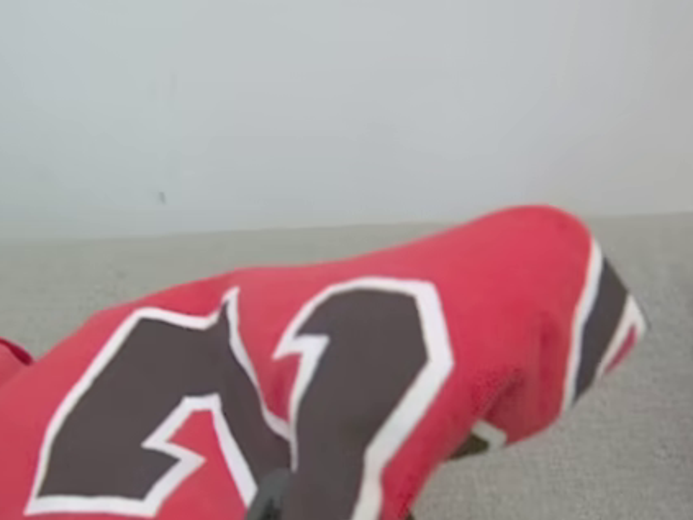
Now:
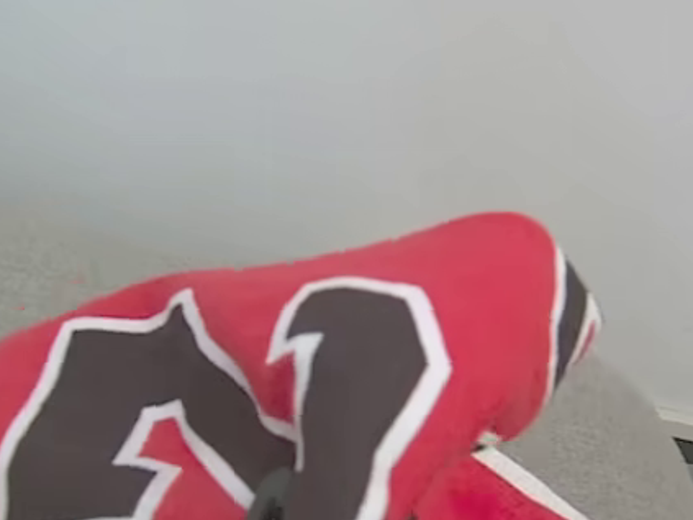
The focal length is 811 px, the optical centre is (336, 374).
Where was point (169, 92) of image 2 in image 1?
[456, 138]
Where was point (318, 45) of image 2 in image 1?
[576, 57]
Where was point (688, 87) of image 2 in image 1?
out of view
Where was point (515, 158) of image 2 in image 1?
out of view
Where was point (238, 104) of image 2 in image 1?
[515, 131]
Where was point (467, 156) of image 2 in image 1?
out of view
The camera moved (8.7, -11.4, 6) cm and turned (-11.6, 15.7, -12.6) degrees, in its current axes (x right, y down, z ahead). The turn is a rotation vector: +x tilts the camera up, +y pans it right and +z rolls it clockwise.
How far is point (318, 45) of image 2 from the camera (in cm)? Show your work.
In image 1: (576, 57)
Lens distortion: small
Without the rotation = (576, 57) rotated by (11.6, -15.7, 12.6) degrees = (444, -85)
Shift in y = -85 − 45 = -130 px
Pixels from centre = -85 − 374 = -459 px
Depth = (focal length × move down − pixels from centre × move ahead) / shift = (811 × (-11.4) − (-459) × 6) / (-130) = (-9245.4 − (-2754)) / (-130) = -6491.4 / (-130) = 49.9 cm
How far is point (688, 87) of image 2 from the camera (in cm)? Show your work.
In image 1: out of view, so can't triangulate
Depth ≈ 51.9 cm
